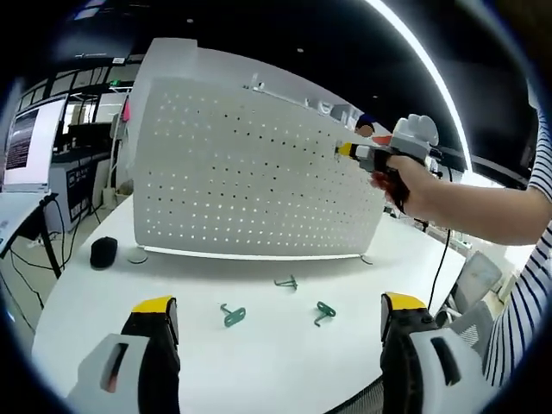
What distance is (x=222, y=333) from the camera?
222 millimetres

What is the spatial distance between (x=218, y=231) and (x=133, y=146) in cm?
250.9

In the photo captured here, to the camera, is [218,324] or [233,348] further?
[218,324]

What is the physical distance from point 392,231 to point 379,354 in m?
1.088

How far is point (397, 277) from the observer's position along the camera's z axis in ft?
1.656

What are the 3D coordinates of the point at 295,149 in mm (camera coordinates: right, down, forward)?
(38, -136, 375)

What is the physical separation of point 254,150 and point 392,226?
136.0 cm

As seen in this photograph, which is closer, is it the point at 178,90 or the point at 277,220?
the point at 178,90

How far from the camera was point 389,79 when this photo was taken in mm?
1915

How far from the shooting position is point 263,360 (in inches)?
7.63

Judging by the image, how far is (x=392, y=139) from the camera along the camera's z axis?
224mm

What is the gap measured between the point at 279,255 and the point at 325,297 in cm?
16.3

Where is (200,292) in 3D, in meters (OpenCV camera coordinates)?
(-0.140, 0.145, 0.288)

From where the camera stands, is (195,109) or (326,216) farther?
(326,216)

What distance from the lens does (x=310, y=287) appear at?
0.386 metres

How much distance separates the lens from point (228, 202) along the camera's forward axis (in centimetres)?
36.8

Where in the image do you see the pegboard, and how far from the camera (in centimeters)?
(241, 172), 35.5 centimeters

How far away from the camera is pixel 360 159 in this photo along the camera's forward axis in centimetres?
28.5
